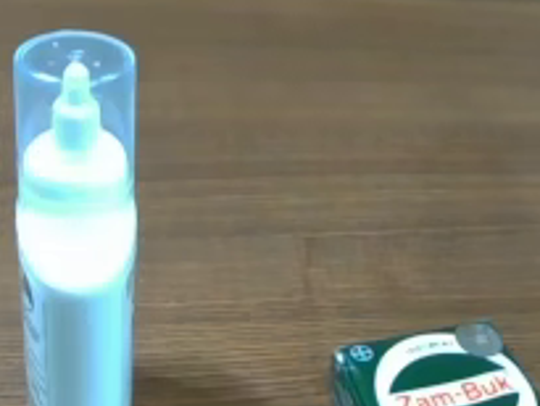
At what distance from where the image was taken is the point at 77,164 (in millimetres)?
215

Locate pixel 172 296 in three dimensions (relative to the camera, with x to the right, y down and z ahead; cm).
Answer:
(-3.7, 3.6, 35.5)

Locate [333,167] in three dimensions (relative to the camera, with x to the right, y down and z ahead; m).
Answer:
(0.033, -0.019, 0.434)

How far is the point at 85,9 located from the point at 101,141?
0.362 meters

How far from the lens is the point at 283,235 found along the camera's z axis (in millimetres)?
390

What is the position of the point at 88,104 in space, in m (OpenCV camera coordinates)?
(-0.043, -0.024, 0.211)

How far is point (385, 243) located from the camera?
1.280 feet

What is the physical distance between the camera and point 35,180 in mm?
219

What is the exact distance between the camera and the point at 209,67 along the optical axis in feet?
1.662

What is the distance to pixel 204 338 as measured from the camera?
1.109 feet

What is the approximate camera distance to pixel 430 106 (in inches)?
19.37

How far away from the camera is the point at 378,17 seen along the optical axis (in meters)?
0.583

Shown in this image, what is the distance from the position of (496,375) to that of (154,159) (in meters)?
0.205

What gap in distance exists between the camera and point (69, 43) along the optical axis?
0.225 m
